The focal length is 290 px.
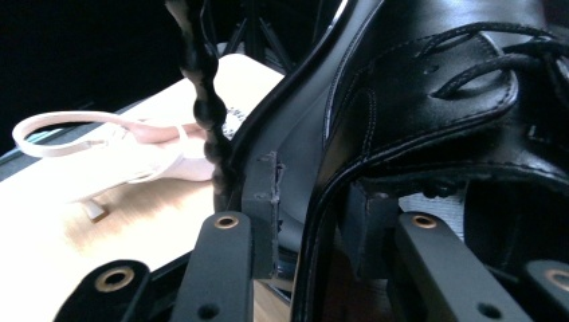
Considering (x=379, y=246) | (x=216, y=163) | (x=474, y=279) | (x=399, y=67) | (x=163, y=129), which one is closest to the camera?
(x=474, y=279)

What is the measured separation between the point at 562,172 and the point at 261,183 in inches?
3.04

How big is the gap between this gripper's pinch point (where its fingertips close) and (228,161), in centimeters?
7.5

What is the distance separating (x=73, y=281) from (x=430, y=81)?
31.4cm

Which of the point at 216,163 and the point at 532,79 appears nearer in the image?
the point at 532,79

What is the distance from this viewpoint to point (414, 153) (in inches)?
3.19

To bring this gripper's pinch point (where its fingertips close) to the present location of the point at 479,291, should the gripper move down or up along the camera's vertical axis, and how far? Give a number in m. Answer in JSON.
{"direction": "down", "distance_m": 0.017}

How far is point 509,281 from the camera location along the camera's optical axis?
0.062 m

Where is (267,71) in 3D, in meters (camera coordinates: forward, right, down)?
(0.458, -0.025, -0.140)

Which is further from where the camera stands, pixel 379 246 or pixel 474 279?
pixel 379 246

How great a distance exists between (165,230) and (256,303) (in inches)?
4.55

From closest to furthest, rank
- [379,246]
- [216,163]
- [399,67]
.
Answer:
[379,246]
[399,67]
[216,163]

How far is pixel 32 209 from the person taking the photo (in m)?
0.299

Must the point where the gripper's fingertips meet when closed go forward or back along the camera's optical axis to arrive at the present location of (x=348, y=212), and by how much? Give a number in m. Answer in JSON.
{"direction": "back", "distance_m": 0.025}

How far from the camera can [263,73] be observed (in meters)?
0.454

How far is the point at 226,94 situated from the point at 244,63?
82 mm

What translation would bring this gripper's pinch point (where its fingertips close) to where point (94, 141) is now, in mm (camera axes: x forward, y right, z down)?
(129, -166, -23)

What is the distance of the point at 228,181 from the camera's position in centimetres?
18.3

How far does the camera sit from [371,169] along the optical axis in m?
0.085

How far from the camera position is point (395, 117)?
0.087 meters

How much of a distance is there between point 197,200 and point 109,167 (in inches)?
3.53

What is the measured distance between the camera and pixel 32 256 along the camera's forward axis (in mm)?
269

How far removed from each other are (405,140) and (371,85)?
3.7 centimetres

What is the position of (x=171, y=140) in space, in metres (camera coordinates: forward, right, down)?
(0.296, -0.114, -0.021)

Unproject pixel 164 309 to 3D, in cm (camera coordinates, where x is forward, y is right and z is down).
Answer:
(6.2, -2.5, 3.2)

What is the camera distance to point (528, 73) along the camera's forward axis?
8.5 centimetres

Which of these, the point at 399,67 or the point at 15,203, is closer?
the point at 399,67
